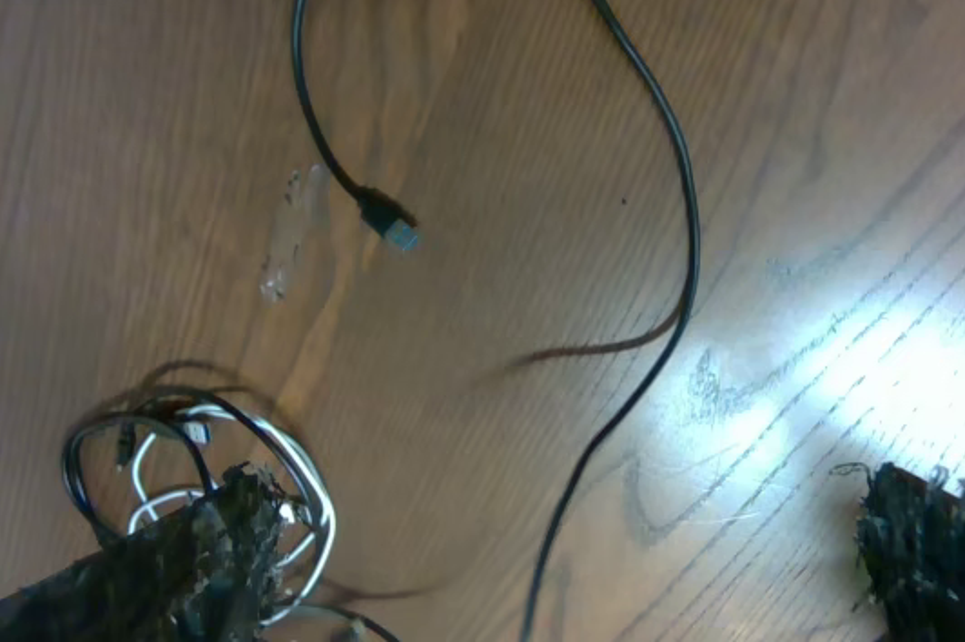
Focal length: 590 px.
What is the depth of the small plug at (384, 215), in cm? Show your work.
Actual span ~ 4.0 cm
Opposite edges: (360, 191), (415, 246)
Span in pixels = sqrt((415 - 360)**2 + (246 - 191)**2) = 78 px
Distance = focal length * actual span / span in pixels = 590 * 4.0 / 78 = 30.3 cm
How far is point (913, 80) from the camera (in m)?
0.258
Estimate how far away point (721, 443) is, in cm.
32.5
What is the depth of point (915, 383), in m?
0.302
